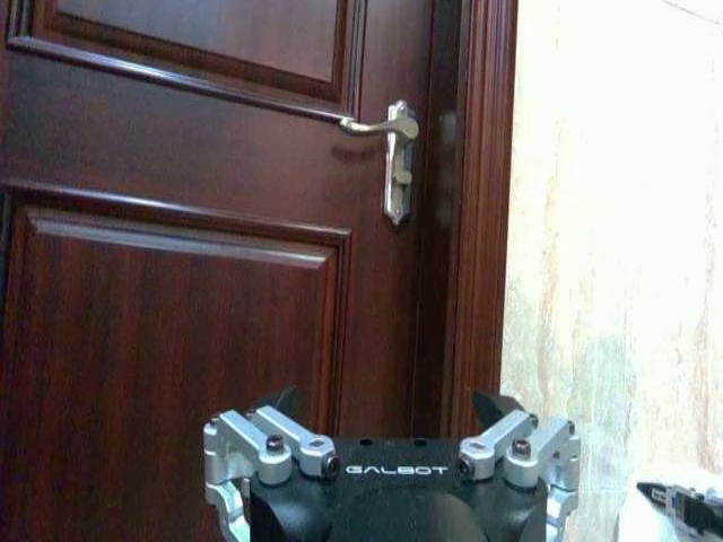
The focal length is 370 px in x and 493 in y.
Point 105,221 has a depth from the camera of 474 millimeters.
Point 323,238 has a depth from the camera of 545 millimeters.
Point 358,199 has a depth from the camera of 558 millimeters.
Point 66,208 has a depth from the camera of 462 millimeters.
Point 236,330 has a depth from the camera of 514 millimeters.
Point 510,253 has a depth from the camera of 508 millimeters.
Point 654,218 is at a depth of 572 millimeters.
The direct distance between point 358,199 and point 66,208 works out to 376 millimeters.
